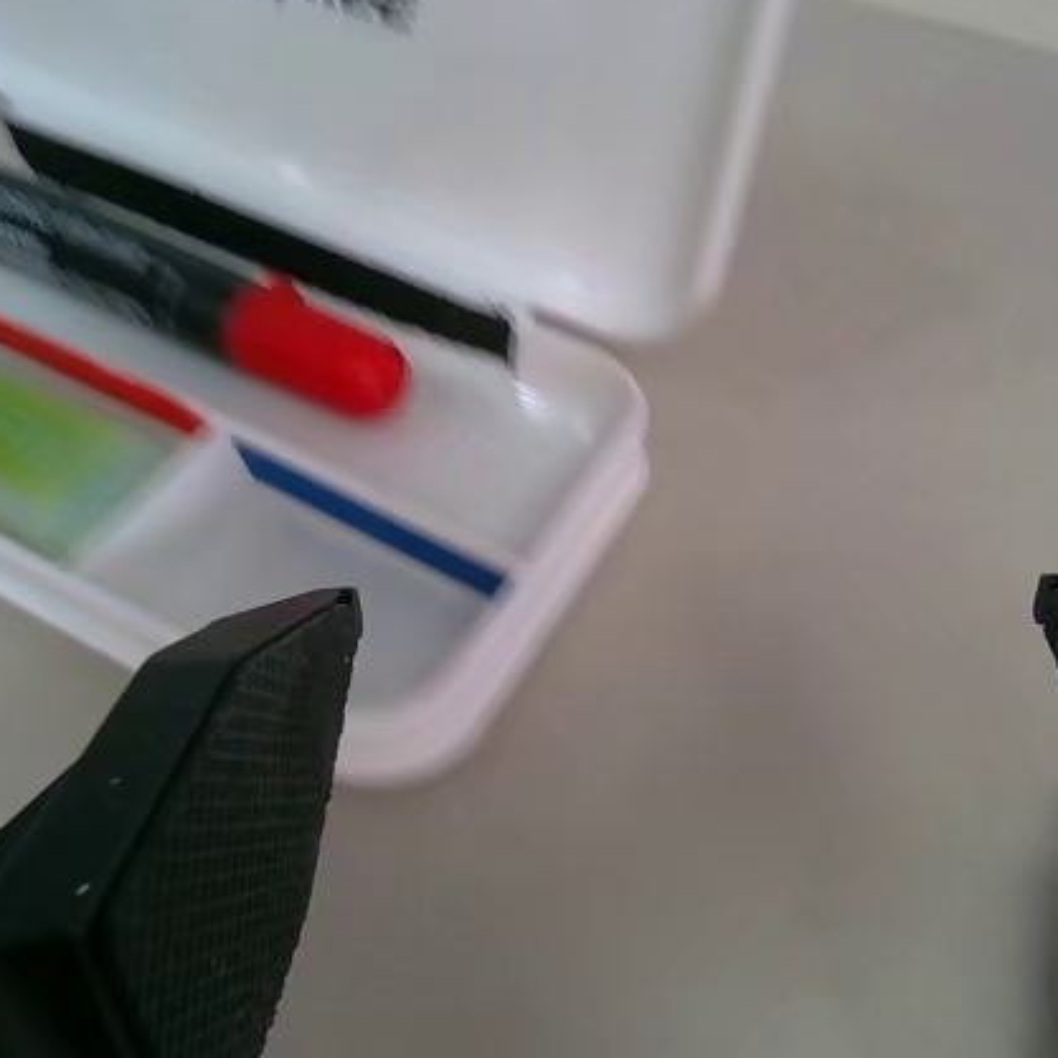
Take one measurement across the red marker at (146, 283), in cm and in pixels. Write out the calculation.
Real size ≈ 1.8 cm
Edges: (130, 321), (165, 242)
Size in the image = sqrt((165 - 130)^2 + (321 - 242)^2) = 86 px
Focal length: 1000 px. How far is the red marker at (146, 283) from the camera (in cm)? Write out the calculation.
Distance = focal length * real size / size in the image = 1000 * 1.8 / 86 = 20.9 cm
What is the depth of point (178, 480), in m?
0.191
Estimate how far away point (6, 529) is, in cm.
17.6
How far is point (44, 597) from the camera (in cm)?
16.8
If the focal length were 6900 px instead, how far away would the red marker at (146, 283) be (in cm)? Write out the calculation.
Distance = focal length * real size / size in the image = 6900 * 1.8 / 86 = 144.4 cm
